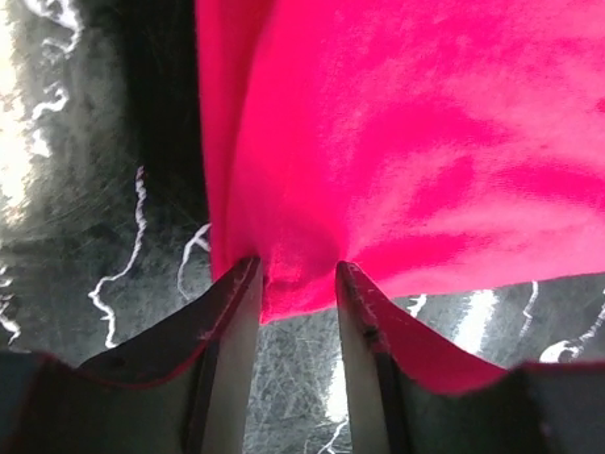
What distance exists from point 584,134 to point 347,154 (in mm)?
82

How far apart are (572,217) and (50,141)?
166mm

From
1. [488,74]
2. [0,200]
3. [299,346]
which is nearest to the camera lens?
[0,200]

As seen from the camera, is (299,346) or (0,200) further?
(299,346)

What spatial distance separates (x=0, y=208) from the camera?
12.4 cm

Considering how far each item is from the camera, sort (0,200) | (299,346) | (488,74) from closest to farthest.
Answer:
(0,200), (488,74), (299,346)

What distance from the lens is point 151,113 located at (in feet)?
0.398

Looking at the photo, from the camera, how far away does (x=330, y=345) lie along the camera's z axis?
0.609 ft

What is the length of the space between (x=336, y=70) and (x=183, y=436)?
9.6cm

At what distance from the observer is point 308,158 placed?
0.141 m

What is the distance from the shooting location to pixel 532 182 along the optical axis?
166mm

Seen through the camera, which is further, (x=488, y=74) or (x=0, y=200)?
(x=488, y=74)

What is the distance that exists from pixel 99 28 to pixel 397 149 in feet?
0.276

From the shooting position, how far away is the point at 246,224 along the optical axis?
0.147 metres

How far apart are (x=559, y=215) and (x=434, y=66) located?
76mm

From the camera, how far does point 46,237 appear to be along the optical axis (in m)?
0.132

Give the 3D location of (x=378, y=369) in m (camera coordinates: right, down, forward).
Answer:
(0.011, 0.021, 0.076)

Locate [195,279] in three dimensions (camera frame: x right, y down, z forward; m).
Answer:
(-0.032, 0.016, 0.152)

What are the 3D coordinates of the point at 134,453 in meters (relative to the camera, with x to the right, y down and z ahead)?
(-0.018, 0.024, 0.054)

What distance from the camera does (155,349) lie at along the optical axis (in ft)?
0.273

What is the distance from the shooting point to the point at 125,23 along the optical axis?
0.109 meters
